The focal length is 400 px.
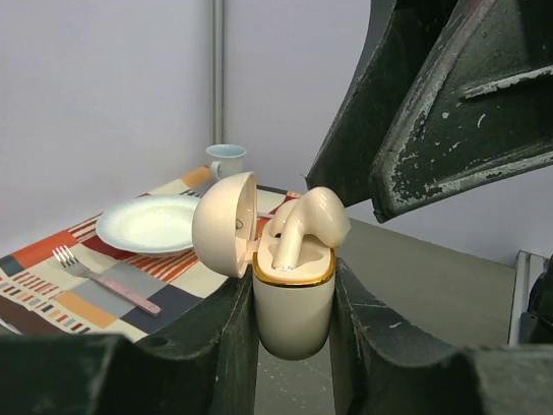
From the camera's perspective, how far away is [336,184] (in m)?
0.127

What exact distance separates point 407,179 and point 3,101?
68.1 centimetres

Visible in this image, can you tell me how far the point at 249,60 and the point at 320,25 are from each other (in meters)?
0.191

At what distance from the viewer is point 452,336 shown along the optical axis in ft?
1.719

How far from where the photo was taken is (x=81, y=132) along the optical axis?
71.5 cm

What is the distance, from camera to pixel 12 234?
2.154ft

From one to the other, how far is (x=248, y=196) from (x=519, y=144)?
0.256ft

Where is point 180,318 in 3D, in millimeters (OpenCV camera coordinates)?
(-22, 25, 91)

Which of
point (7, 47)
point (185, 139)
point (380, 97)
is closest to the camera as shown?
point (380, 97)

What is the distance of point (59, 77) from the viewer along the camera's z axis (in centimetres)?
65.8

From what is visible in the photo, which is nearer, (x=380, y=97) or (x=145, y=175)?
(x=380, y=97)

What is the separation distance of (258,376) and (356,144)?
0.388 m

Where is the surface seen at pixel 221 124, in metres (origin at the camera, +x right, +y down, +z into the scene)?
(-0.138, -0.207, 1.005)

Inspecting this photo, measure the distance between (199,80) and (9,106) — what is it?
41.7 cm

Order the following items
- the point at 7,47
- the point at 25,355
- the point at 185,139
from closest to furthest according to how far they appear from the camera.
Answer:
the point at 25,355 < the point at 7,47 < the point at 185,139

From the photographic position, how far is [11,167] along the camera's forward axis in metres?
0.630

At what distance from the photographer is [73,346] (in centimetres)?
3.5

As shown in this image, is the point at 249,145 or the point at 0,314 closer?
the point at 0,314

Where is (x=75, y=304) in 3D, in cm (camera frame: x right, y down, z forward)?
(-27.0, 13.1, 53.8)

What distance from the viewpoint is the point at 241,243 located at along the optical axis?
0.358 feet

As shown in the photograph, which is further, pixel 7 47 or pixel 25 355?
pixel 7 47

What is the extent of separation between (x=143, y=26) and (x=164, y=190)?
0.322m

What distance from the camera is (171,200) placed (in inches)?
30.28
